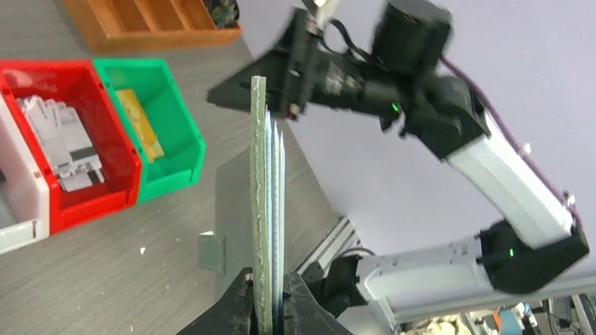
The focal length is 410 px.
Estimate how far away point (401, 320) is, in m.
1.04
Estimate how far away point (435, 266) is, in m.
0.61
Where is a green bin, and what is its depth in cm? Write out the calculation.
Location: (143, 75)
Edge pixels: (135, 60), (176, 190)
Apparent span = √((176 - 135)² + (190 - 60)²) = 136 px
Real span ≈ 18.4 cm
Depth = focal length × real span / apparent span = 410 × 18.4 / 136 = 55.5 cm
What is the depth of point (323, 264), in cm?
88.0
